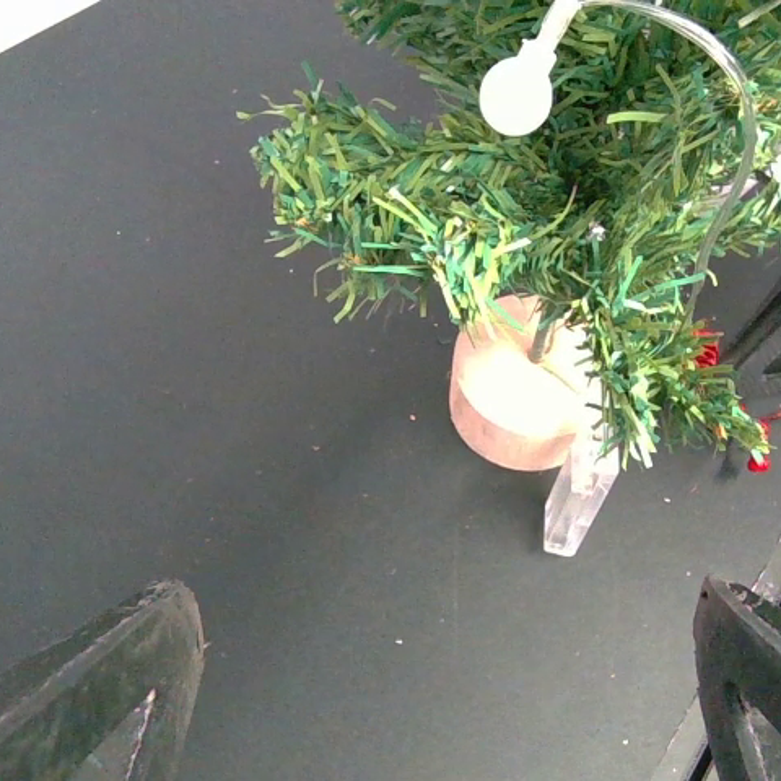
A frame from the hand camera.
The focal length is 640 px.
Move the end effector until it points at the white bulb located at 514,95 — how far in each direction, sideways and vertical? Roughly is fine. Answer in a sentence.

Lining up the fingers on the white bulb located at 514,95 means moving them 13 mm right and 70 mm up.

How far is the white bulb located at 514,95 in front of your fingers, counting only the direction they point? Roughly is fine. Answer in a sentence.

Projected onto the approach axis, the distance from the fingertips to the white bulb located at 514,95 comes to 79 mm.

